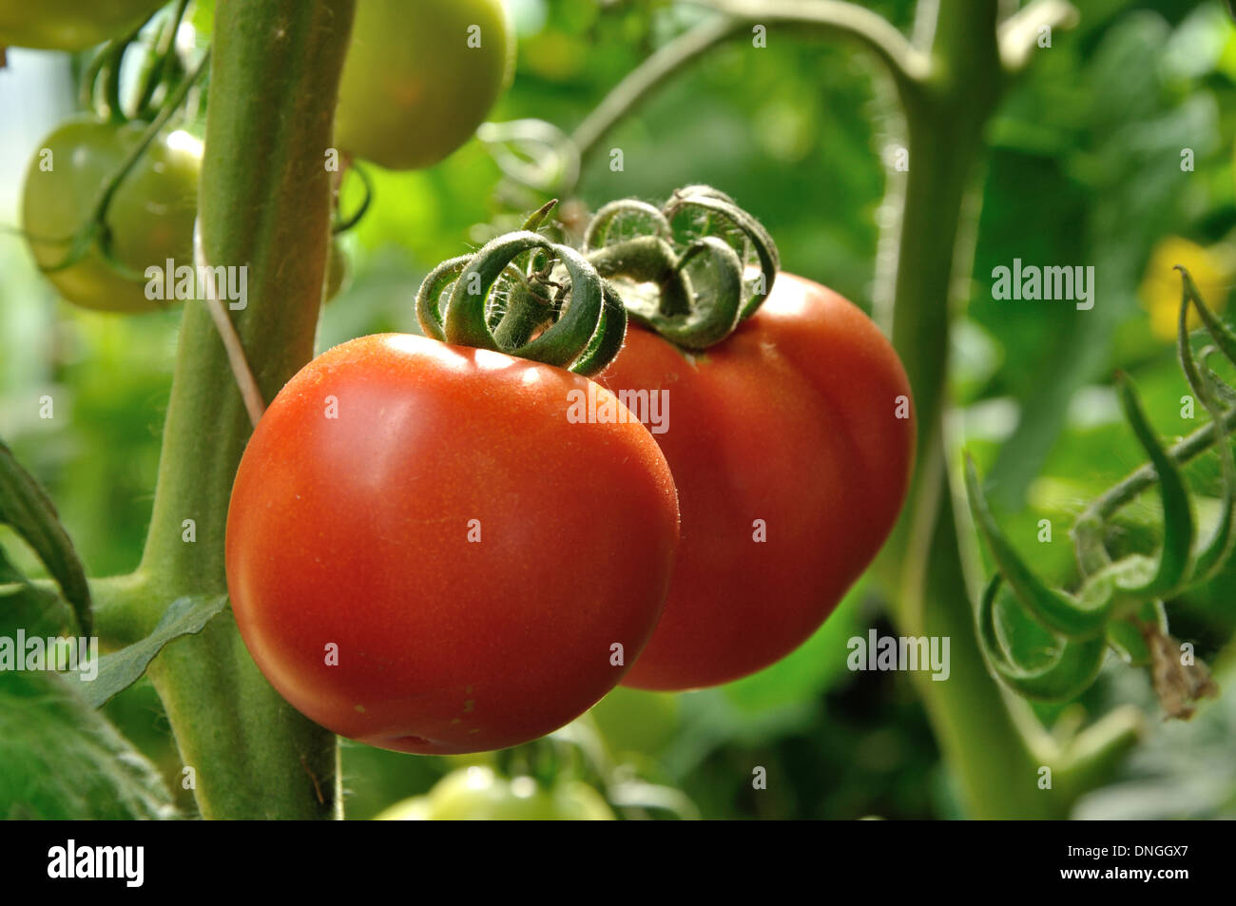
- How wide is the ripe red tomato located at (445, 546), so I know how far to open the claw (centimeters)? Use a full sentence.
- The width across the ripe red tomato located at (445, 546) works out to 6.2 cm.
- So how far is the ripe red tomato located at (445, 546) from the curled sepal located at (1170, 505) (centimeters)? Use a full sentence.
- A straight line from the ripe red tomato located at (445, 546) to the curled sepal located at (1170, 505) would be 11.6 cm long.
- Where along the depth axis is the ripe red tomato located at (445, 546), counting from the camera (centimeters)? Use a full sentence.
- The estimated depth of the ripe red tomato located at (445, 546) from the camera is 24.8 cm.
